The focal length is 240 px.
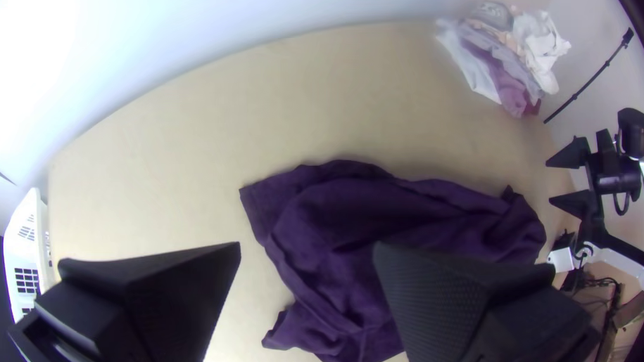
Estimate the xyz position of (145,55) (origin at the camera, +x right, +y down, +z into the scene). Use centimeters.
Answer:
(-38.0, -28.3, 37.4)

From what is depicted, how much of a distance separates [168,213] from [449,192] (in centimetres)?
39.3

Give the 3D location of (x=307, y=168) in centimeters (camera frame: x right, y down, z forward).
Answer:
(-1.9, -1.7, 32.0)

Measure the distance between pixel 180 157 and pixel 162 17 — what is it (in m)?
0.317

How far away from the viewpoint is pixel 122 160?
307mm

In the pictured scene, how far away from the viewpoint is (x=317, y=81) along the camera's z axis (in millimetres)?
394

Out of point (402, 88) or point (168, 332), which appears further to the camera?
point (402, 88)

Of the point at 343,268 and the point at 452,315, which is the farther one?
the point at 343,268

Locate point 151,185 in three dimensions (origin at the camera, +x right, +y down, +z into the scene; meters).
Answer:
(-0.254, 0.005, 0.299)

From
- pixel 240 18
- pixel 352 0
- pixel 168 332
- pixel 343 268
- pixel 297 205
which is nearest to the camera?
pixel 168 332

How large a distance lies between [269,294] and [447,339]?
0.827ft

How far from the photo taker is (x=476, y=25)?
14.86 inches

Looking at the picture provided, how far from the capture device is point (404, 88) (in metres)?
0.412

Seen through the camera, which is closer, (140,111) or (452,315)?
(452,315)

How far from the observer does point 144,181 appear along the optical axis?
0.300 m

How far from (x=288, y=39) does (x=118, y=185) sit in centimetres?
42.1

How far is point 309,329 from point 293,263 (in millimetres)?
70

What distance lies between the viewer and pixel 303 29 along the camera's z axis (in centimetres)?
53.7

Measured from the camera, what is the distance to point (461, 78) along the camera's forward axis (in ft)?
1.487

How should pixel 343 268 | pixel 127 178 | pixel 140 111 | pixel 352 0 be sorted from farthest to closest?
pixel 352 0 > pixel 140 111 > pixel 127 178 > pixel 343 268

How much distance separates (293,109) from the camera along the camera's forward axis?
367 millimetres

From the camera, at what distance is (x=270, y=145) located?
1.117 ft

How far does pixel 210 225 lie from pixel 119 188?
0.184 metres
